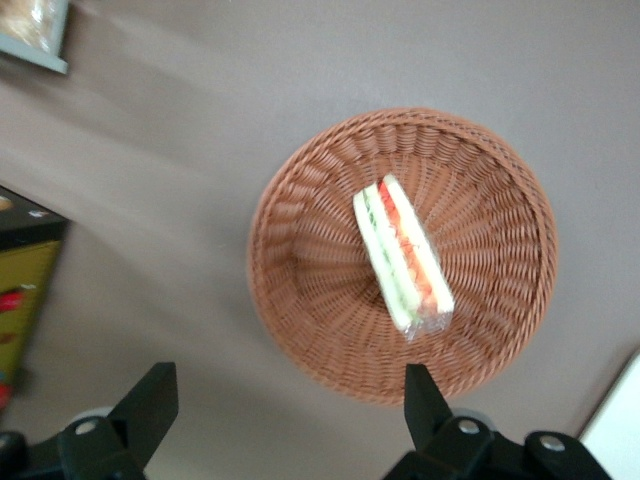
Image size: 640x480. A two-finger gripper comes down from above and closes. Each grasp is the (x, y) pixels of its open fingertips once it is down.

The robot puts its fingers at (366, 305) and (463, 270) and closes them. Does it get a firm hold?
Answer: Yes

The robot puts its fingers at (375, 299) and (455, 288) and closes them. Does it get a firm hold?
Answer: Yes

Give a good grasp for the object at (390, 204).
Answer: [[377, 309], [448, 261]]

